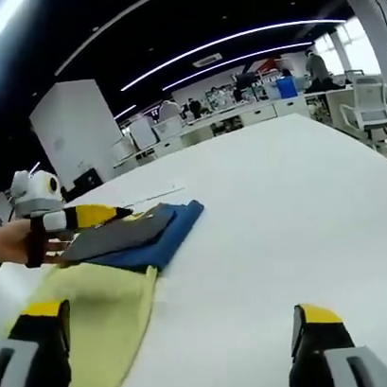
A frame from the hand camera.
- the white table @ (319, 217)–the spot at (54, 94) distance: 348 centimetres.
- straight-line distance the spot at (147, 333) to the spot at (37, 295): 32 centimetres.
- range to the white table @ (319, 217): 20 centimetres.
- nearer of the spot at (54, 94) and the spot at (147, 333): The spot at (147, 333).
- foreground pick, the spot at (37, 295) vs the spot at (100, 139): The spot at (37, 295).
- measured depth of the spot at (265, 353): 10 centimetres.
